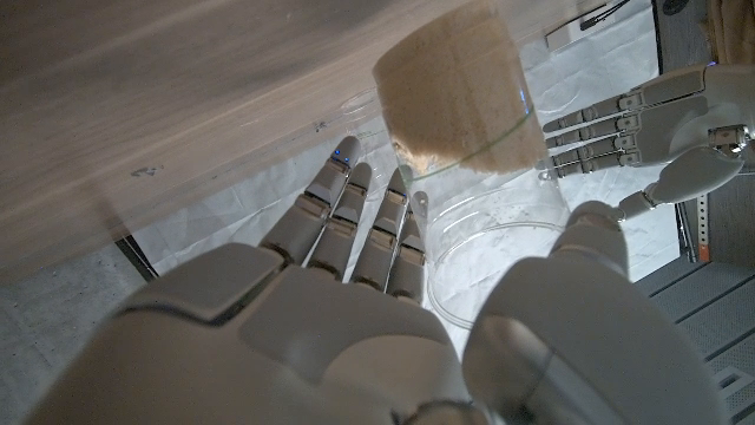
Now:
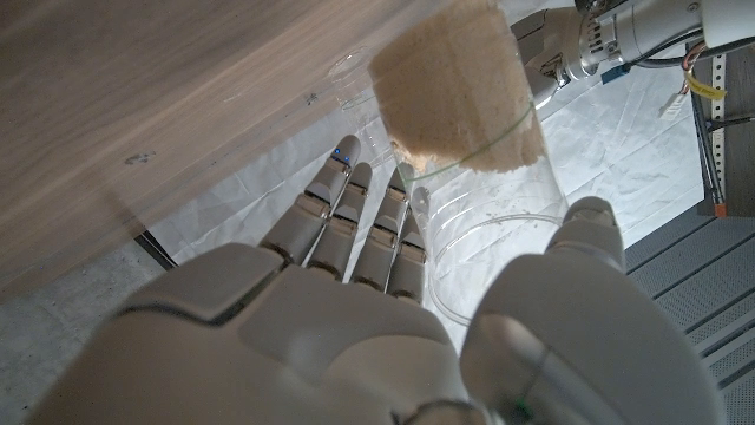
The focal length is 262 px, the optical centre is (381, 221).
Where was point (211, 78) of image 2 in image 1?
[236, 106]
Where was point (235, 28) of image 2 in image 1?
[270, 68]
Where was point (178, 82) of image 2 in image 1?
[205, 108]
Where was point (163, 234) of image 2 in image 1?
[147, 240]
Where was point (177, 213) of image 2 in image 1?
[165, 220]
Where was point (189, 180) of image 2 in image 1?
[186, 191]
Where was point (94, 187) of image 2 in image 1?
[94, 195]
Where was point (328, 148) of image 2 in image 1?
hidden
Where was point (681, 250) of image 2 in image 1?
[657, 303]
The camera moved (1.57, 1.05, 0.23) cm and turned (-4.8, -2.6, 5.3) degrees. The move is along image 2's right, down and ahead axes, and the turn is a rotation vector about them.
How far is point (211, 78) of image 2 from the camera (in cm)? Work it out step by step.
Same point in image 1: (236, 106)
Lens distortion: small, but non-square pixels can throw off triangulation
Depth ≈ 18.2 cm
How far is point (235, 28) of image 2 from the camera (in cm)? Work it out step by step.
Same point in image 1: (270, 68)
Lens distortion: small, but non-square pixels can throw off triangulation
Depth ≈ 14.8 cm
